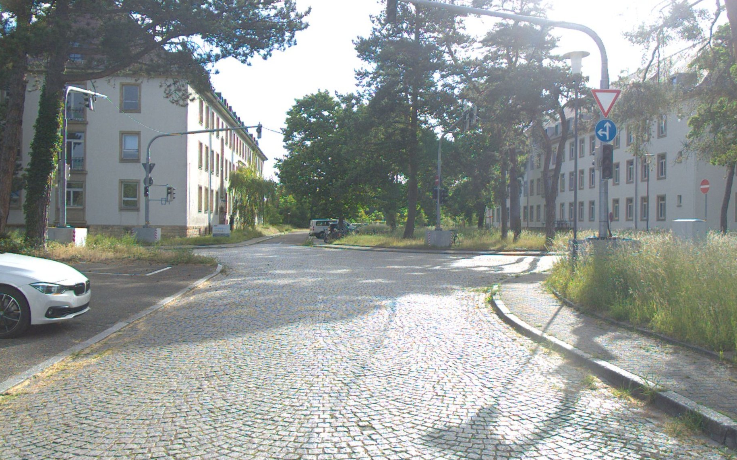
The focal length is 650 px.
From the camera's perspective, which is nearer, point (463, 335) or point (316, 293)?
point (463, 335)

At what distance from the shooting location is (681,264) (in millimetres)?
10012

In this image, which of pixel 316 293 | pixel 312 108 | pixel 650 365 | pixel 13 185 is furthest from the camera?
pixel 312 108

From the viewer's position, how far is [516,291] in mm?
14819

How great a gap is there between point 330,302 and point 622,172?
5849cm

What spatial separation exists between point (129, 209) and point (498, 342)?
146ft

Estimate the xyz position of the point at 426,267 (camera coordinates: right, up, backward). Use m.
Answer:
(2.07, -1.28, -23.07)

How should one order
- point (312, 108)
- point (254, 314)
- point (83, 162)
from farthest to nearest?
point (312, 108), point (83, 162), point (254, 314)

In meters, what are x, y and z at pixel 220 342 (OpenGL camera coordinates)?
(-1.94, -1.41, -8.59)

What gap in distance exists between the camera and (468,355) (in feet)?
25.7

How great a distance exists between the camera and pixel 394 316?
10.9m

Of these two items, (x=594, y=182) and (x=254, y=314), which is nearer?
(x=254, y=314)

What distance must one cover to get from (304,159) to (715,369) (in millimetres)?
50923

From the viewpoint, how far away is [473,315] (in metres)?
11.6

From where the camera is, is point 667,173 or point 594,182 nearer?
point 667,173

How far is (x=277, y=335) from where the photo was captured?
896 centimetres

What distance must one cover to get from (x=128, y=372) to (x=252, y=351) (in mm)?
1499

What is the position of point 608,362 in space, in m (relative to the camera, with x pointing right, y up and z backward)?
(2.65, -1.40, -7.17)

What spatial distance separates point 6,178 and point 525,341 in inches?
740

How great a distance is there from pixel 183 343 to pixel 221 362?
56.1 inches

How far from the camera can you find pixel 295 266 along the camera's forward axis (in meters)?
22.9

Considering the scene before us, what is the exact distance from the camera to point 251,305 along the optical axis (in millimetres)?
12242

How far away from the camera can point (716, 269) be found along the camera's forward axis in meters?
8.32
